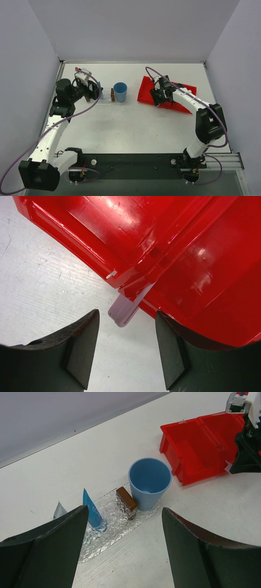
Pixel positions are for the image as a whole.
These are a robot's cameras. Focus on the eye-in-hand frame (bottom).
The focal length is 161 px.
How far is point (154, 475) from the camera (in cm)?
37.6
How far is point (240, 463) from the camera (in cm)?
36.6
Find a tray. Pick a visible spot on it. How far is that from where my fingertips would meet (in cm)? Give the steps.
Where the fingertips would meet: at (124, 510), depth ≈ 14.9 cm
Tray: at (110, 535), depth ≈ 39.1 cm
Ahead = object depth - fingertip depth = 39.1 - 14.9 = 24.2 cm
Right of the fingertips ≈ -4.2 cm
Down from the fingertips ≈ 8.8 cm
Total distance = sqrt(ahead^2 + right^2 + down^2) = sqrt(24.2^2 + (-4.2)^2 + 8.8^2) = 26.1 cm
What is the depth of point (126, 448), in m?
0.521
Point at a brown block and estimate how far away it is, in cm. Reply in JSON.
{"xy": [126, 502], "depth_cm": 34.7}
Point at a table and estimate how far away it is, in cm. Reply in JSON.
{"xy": [203, 514], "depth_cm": 42.2}
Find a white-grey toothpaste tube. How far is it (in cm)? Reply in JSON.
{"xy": [60, 511], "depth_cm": 24.5}
